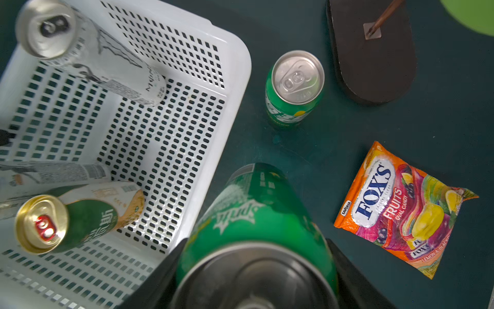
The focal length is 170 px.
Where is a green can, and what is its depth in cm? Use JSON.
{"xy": [296, 76], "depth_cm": 18.9}
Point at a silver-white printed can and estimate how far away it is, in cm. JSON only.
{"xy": [57, 34], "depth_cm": 15.2}
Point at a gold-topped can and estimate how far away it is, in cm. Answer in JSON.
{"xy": [65, 217], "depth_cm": 17.4}
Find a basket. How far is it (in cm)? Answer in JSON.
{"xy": [160, 146], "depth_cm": 30.2}
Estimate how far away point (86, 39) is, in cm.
16.4
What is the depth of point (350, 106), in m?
0.299
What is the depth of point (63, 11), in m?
0.155
